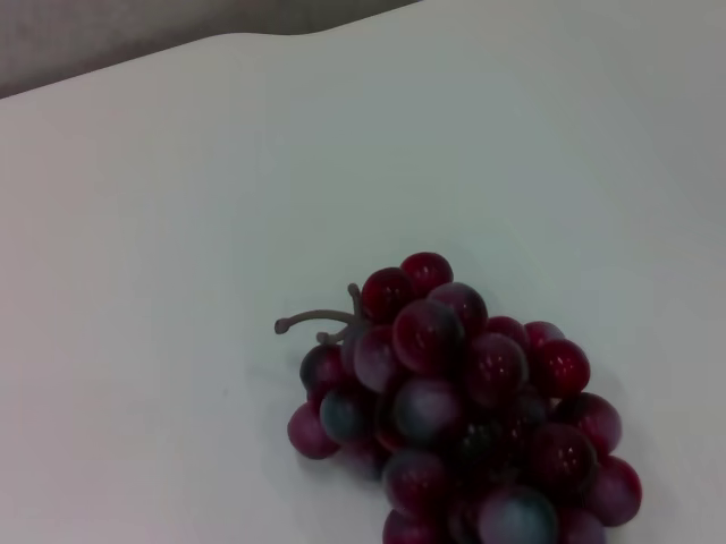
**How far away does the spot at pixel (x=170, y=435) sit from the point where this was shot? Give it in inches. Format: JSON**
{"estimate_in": 9.7}

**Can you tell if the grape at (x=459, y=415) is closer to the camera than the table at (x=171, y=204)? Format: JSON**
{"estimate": true}

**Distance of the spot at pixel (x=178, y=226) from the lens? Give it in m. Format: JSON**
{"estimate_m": 0.294}

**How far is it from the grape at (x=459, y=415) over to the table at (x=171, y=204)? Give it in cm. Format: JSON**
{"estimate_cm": 16.9}

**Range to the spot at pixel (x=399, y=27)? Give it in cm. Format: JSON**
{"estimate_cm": 34.0}

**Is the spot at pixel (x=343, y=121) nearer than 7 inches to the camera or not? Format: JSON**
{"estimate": false}

